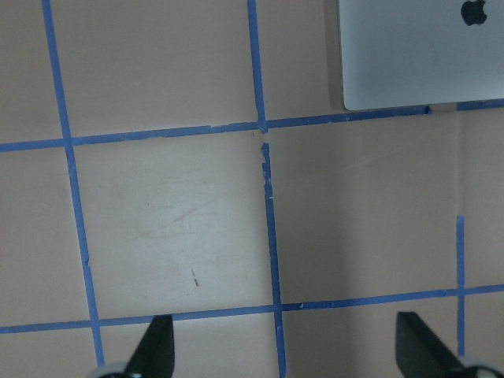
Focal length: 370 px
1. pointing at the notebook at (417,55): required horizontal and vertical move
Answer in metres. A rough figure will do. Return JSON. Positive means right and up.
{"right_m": 0.18, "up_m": 0.18}
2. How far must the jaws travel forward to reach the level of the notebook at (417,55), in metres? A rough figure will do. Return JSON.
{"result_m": 0.29}
